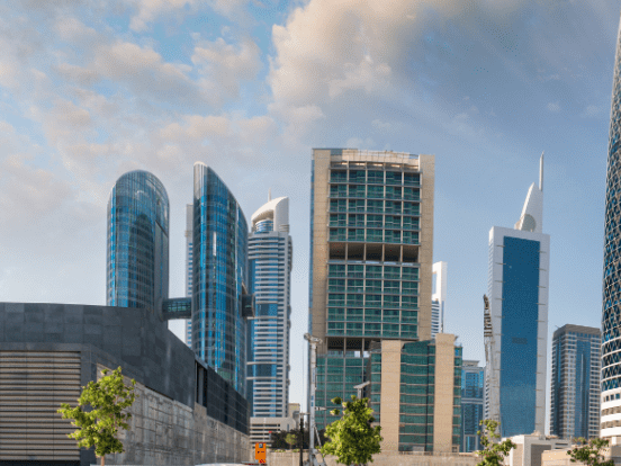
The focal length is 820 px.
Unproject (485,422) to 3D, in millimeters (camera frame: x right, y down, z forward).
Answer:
(17070, 18480, 78790)

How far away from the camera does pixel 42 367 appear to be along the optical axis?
4956 centimetres

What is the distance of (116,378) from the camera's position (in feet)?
146

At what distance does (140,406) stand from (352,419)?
21.0m

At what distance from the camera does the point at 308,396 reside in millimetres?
76915

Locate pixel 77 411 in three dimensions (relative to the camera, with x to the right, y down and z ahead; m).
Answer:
(-12.42, 9.52, 43.93)

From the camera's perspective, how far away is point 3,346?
49.8 metres

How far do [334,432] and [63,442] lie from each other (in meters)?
29.9

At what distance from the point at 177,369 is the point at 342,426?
17.5 m

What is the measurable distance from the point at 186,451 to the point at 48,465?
3172 cm

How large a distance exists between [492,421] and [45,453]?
4532 cm

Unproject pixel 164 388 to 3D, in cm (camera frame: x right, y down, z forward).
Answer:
(-1287, 1381, 7273)

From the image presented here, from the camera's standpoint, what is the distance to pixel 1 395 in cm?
4960

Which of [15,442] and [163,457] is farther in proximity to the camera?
[163,457]

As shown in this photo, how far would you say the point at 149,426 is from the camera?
62.8 metres

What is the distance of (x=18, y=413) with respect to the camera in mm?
49136

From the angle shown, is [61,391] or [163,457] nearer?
[61,391]

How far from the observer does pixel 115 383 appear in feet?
146

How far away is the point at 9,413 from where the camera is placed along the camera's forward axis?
1939 inches

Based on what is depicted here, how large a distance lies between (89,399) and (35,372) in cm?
718
